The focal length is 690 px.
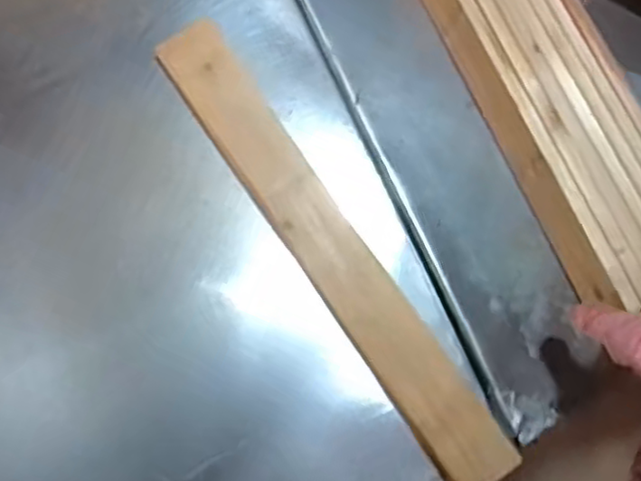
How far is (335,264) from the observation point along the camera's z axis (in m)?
0.61

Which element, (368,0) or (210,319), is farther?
(368,0)

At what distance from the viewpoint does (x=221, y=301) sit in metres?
0.62

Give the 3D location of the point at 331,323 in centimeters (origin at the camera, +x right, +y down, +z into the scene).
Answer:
(0.9, 7.2, 60.8)

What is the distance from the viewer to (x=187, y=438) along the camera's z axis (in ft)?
1.96

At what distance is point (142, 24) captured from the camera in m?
0.66

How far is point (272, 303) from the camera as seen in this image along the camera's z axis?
61.4 cm

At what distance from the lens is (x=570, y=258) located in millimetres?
636

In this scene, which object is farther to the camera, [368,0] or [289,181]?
[368,0]

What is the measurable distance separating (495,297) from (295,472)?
0.24 metres

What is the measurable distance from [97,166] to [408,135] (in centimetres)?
29.9

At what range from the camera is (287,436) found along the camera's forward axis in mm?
593

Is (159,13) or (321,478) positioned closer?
(321,478)

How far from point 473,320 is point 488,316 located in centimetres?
1.4

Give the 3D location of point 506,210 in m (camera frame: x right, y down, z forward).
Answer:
(0.174, -0.029, 0.654)

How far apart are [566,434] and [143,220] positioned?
0.92 m

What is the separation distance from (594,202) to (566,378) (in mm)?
719

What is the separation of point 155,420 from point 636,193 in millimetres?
462

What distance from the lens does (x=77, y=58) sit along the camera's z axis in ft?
2.15

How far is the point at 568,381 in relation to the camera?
1.25 m

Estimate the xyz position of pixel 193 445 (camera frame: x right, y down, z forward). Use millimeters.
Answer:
(-109, 176, 595)
